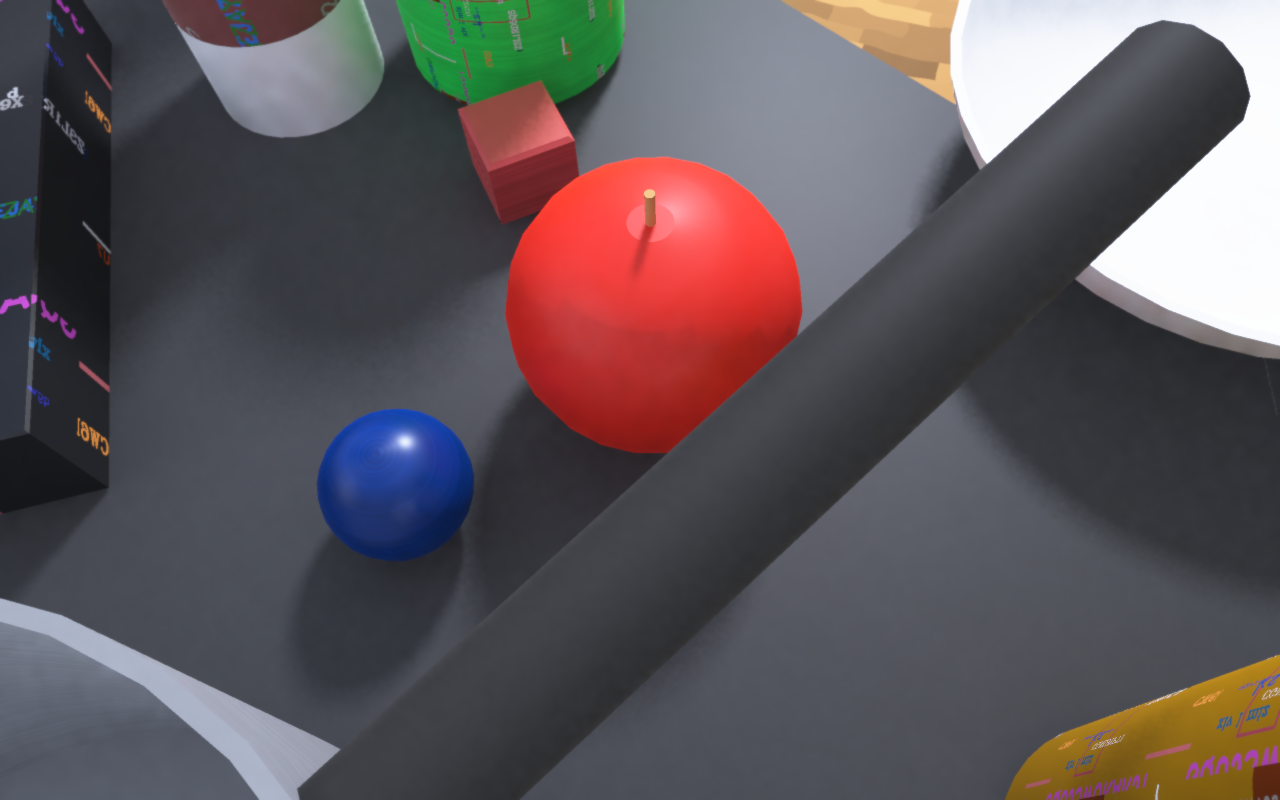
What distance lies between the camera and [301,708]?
236mm

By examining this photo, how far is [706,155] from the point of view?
1.037 feet

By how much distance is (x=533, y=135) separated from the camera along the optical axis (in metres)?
0.285

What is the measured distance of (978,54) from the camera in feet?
0.964

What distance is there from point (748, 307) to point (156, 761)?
0.183 m

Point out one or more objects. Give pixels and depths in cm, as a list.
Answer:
- ball [395, 484]: 22.3 cm

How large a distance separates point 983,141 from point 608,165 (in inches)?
4.19

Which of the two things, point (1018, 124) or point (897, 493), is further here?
point (1018, 124)

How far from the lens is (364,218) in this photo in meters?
0.308

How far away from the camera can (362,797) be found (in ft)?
0.388

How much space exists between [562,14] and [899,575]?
0.652ft

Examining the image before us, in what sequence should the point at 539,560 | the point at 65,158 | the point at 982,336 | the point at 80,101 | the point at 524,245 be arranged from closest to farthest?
the point at 982,336
the point at 524,245
the point at 539,560
the point at 65,158
the point at 80,101

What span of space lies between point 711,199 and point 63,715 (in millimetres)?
190

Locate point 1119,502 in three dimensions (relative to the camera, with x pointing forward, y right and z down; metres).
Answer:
(0.255, 0.132, 0.028)

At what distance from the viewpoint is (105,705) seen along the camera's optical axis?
0.204 m

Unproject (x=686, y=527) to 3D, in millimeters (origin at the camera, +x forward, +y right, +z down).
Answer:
(123, 6, 17)

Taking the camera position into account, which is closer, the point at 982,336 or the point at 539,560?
the point at 982,336

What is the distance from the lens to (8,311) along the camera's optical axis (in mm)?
249
